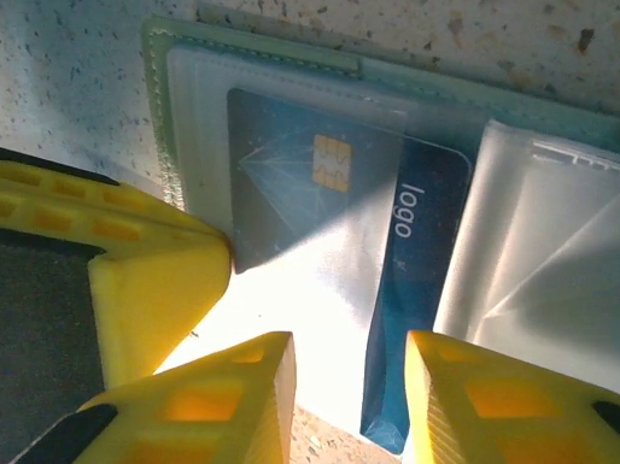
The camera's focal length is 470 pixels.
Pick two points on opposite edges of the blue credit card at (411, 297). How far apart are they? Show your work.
Physical size ~ 1.3 cm
Opposite edges: (378, 291), (437, 302)
Apparent size = sqrt((437 - 378)**2 + (302 - 291)**2) = 60 px
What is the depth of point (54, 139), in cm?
17.3
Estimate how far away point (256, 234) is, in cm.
11.8
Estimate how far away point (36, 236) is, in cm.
8.6
